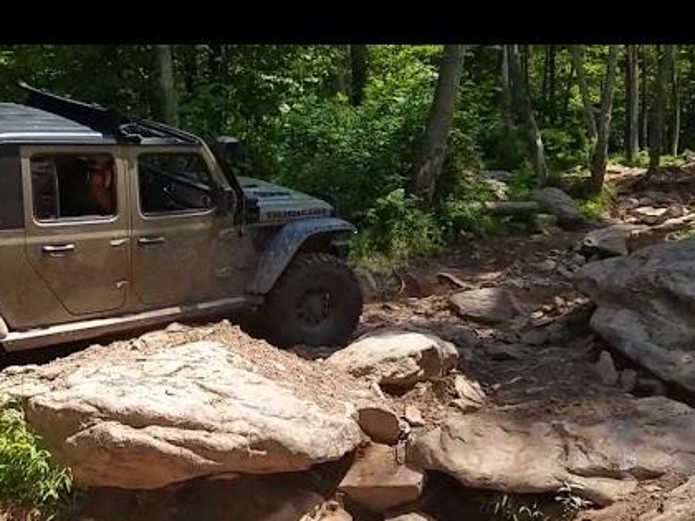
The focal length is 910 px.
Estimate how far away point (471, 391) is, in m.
6.18
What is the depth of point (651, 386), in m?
6.10
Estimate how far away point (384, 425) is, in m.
5.63
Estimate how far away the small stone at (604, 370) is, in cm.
635.9
